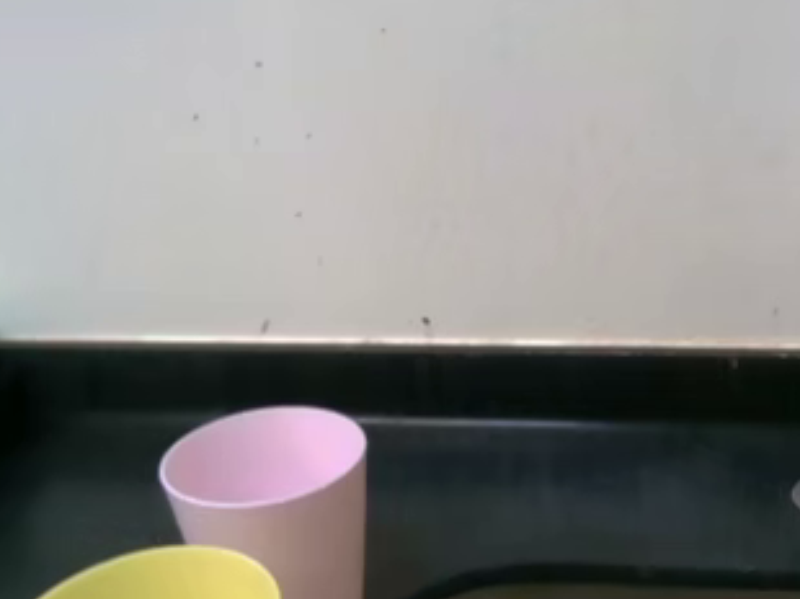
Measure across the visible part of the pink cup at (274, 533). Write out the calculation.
Real span ≈ 6.8 cm
Opposite edges: (183, 531), (366, 536)
Apparent span = sqrt((366 - 183)^2 + (536 - 531)^2) = 183 px
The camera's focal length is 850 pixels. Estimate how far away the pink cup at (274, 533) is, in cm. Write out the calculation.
Distance from the camera = focal length * real span / apparent span = 850 * 6.8 / 183 = 31.6 cm
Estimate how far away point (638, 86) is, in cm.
43.4
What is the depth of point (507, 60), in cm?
43.4
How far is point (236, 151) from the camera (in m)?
0.47
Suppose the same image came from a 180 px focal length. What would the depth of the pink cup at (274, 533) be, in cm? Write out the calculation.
Distance from the camera = focal length * real span / apparent span = 180 * 6.8 / 183 = 6.7 cm
